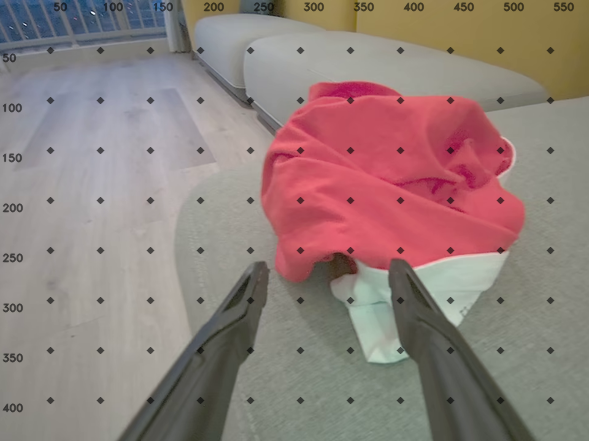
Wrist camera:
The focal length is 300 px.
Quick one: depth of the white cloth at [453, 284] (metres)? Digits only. 0.165
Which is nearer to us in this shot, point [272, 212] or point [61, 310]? point [272, 212]
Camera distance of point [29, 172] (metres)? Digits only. 1.283
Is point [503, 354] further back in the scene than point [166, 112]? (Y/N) N
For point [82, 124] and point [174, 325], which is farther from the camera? point [82, 124]
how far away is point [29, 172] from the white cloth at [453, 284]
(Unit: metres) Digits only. 1.606
